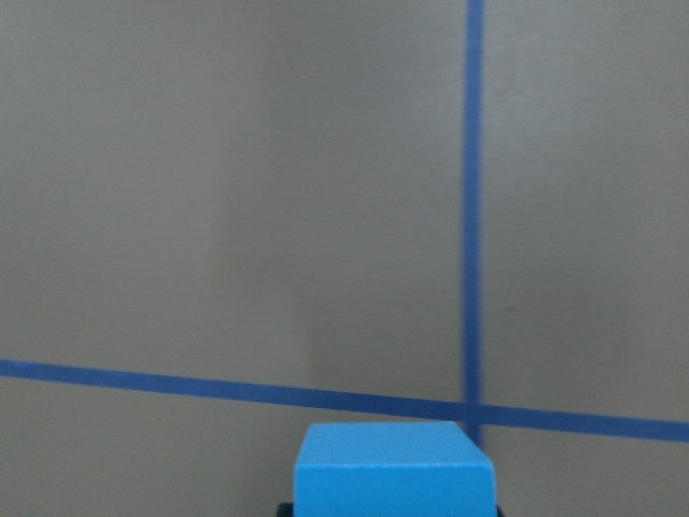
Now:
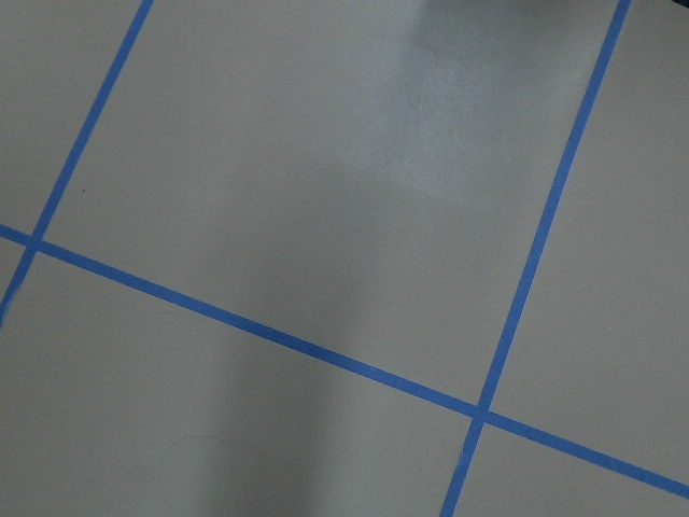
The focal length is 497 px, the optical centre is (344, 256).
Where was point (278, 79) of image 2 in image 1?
[658, 66]
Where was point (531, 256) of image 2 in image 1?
out of view
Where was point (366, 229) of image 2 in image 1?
out of view
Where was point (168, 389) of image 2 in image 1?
out of view
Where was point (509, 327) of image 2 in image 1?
out of view
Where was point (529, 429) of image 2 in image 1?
out of view
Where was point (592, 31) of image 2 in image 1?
out of view
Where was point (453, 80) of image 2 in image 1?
out of view
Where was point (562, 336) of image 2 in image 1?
out of view
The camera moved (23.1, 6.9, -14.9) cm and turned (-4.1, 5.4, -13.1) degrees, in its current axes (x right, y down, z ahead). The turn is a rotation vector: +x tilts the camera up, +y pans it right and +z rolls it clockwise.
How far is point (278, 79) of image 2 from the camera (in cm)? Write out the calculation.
In image 1: (658, 66)
Lens distortion: small
With the camera's turn undone = (658, 66) rotated by (4.1, -5.4, 13.1) degrees = (640, 106)
Disparity in x = 640 − 278 = 362 px
Pixels from centre = 640 − 344 = 296 px
Depth = (focal length × move right − pixels from centre × move ahead) / disparity = (497 × 23.1 − 296 × (-14.9)) / 362 = (11480.7 − (-4410.4)) / 362 = 15891.1 / 362 = 43.9 cm
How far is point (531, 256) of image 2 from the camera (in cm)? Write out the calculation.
In image 1: out of view, so can't triangulate
Depth ≈ 41.9 cm
